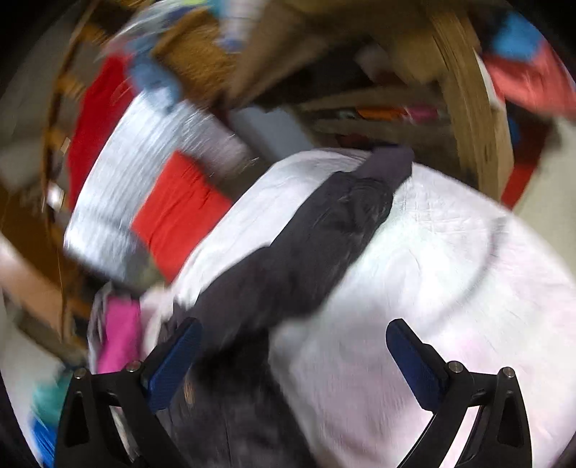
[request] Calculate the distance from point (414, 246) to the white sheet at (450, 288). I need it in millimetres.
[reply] About 62 millimeters apart.
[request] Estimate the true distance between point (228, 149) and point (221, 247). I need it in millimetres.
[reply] My estimate is 473 millimeters.
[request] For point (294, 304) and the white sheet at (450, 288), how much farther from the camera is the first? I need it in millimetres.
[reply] Point (294, 304) is farther by 81 millimeters.
